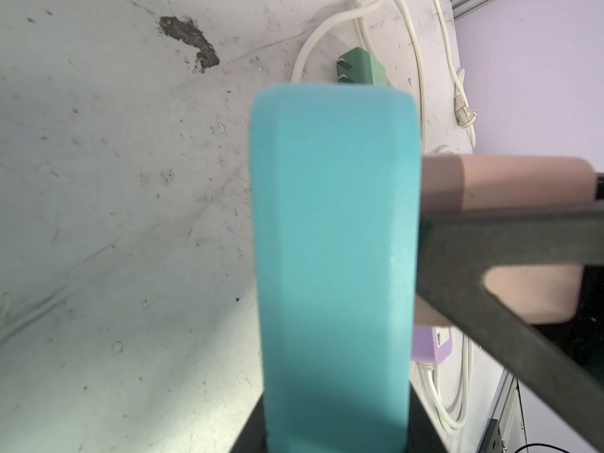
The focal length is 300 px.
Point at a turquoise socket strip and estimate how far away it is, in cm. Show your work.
Position in the image: (334, 137)
Opposite edges: (258, 288), (414, 288)
Apparent size = 414 − 258 = 156 px
True size ≈ 3.0 cm
Depth = focal length × true size / apparent size = 300 × 3.0 / 156 = 5.8 cm
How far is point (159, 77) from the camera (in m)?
0.150
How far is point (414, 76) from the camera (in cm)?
42.1
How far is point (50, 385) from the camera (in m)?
0.108
